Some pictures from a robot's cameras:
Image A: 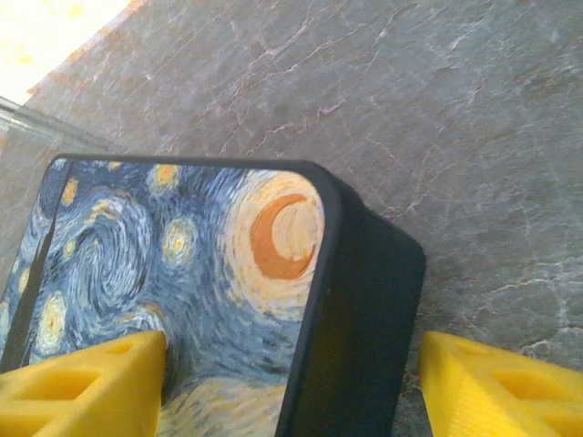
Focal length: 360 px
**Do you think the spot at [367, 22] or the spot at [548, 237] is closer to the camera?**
The spot at [367, 22] and the spot at [548, 237] differ in depth, and the closer of them is the spot at [548, 237].

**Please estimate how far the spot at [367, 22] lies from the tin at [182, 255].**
Going straight from the spot at [367, 22] to the tin at [182, 255] covers 15.3cm.

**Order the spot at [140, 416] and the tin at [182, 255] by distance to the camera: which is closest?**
In the comparison between the spot at [140, 416] and the tin at [182, 255], the closer to the camera is the spot at [140, 416].

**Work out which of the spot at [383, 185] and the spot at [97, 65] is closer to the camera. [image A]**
When the spot at [383, 185] and the spot at [97, 65] are compared by distance to the camera, the closer is the spot at [383, 185].

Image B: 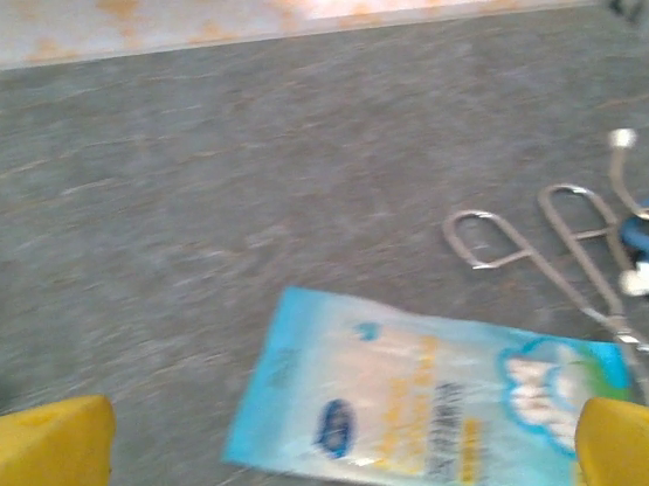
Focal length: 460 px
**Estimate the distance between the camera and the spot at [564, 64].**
The spot at [564, 64] lies at roughly 37.1cm from the camera.

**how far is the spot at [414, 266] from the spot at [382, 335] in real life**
The spot at [382, 335] and the spot at [414, 266] are 5.2cm apart.

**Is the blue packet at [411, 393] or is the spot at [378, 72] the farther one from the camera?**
Of the pair the blue packet at [411, 393] and the spot at [378, 72], the one farther out is the spot at [378, 72].

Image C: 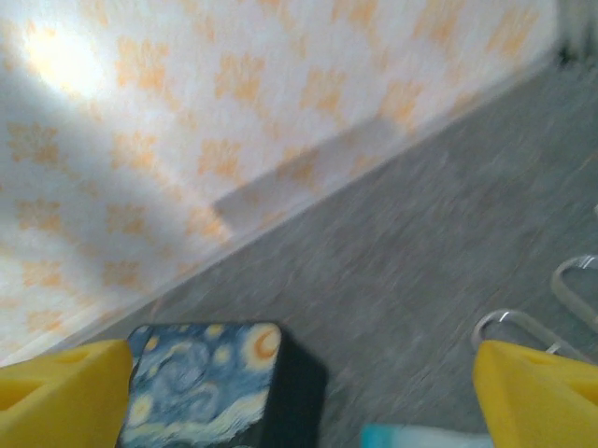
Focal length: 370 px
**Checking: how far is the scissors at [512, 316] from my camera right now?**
Measured from the camera, the scissors at [512, 316] are 25.5cm away.

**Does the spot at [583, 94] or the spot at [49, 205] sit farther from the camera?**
Looking at the spot at [583, 94] and the spot at [49, 205], the one further back is the spot at [49, 205].

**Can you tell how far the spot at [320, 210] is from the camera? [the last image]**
The camera is separated from the spot at [320, 210] by 43.4cm.

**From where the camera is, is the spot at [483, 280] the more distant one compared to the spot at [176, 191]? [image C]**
no

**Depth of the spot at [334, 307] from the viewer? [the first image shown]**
By my estimate, the spot at [334, 307] is 7.8cm from the camera.

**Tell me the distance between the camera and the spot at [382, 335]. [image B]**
The spot at [382, 335] lies at roughly 22.7cm from the camera.

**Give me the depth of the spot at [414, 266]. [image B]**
Looking through the camera, the spot at [414, 266] is about 26.1cm away.

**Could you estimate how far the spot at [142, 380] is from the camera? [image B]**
The spot at [142, 380] sits 23.0cm from the camera.

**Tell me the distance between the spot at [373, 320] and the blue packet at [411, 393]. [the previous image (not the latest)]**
Measured in 3D, the distance from the spot at [373, 320] to the blue packet at [411, 393] is 4.3cm.

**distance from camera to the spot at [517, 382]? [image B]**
The distance between the camera and the spot at [517, 382] comes out to 20.4cm.

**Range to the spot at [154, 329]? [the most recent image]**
The camera is separated from the spot at [154, 329] by 32.0cm.

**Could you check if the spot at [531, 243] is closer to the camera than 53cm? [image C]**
yes

